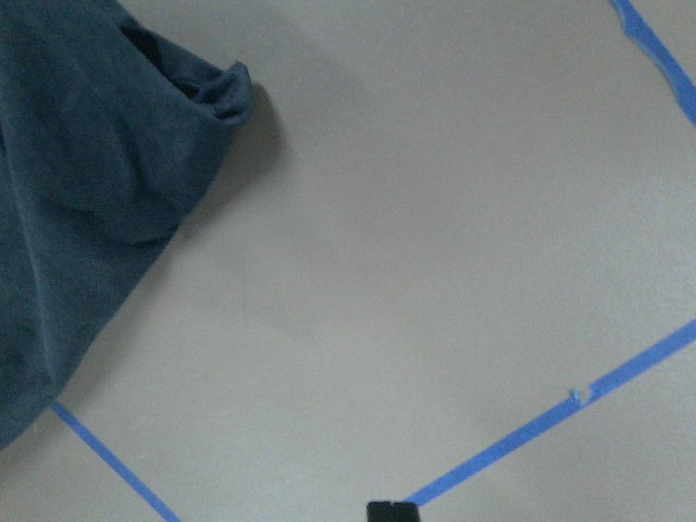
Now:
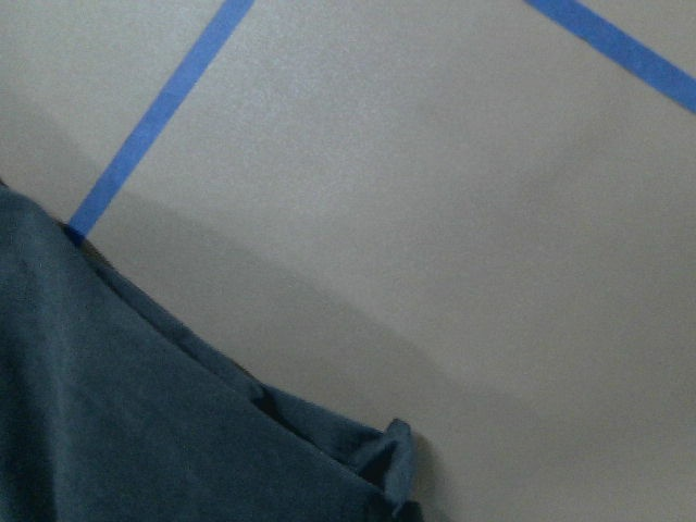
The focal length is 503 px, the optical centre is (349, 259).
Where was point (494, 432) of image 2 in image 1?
[306, 85]
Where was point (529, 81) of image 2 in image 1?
out of view
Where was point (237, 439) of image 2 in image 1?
[127, 65]
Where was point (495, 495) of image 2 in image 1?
[301, 129]
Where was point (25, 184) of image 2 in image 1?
out of view
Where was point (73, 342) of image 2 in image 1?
out of view
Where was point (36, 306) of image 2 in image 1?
out of view
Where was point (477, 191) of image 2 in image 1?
out of view
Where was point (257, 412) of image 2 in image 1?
[142, 48]
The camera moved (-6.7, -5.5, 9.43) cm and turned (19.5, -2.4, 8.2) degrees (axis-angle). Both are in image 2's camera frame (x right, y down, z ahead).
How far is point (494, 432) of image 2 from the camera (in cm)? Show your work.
In image 1: (306, 85)
Lens distortion: small
Corrected for the turn = (306, 85) rotated by (-19.5, 2.4, -8.2) degrees = (318, 268)
Shift in x = 318 − 494 = -176 px
Pixels from centre = 318 − 349 = -31 px
Depth = (focal length × move right − pixels from centre × move ahead) / shift = (503 × (-6.7) − (-31) × 9.43) / (-176) = (-3370.1 − (-292.33)) / (-176) = -3077.77 / (-176) = 17.5 cm
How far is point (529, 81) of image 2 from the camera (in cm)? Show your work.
In image 1: out of view, so can't triangulate
Depth ≈ 17.8 cm
